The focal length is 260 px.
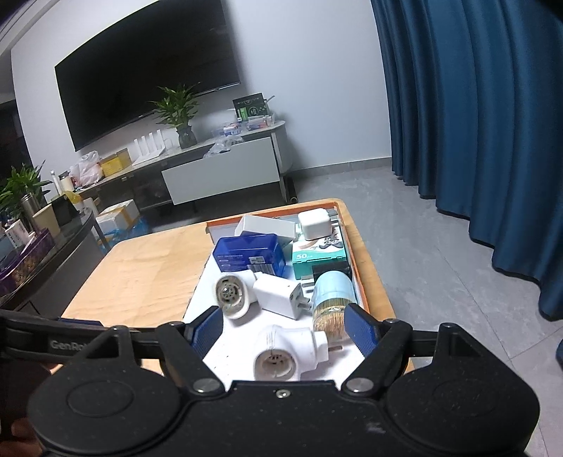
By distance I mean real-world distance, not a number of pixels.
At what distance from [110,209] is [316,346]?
5.284 ft

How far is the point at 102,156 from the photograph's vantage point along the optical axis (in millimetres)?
1541

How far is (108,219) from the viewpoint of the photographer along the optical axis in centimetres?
119.7

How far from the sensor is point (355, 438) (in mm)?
39

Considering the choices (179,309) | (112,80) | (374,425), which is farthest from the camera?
(112,80)

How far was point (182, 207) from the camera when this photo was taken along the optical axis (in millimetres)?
1760

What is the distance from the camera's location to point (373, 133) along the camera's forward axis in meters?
1.574

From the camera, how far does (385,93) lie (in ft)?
4.577

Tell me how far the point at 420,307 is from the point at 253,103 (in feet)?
4.514

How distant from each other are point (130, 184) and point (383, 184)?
1546 mm

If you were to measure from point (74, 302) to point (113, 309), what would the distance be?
15.4 centimetres

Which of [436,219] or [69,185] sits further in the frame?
[69,185]

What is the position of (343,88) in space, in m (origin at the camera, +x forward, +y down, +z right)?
(1.404, -0.995, 0.378)

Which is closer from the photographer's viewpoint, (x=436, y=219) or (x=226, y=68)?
(x=436, y=219)

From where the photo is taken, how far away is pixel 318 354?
0.688ft

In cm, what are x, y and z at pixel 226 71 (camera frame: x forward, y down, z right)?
(129.1, -105.6, -34.6)

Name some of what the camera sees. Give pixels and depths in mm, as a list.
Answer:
- plant [179,113]: 1264 mm
- dark cabinet [58,270]: 547 mm
- TV console [225,172]: 1251 mm

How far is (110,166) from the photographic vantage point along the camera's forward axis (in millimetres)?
1425
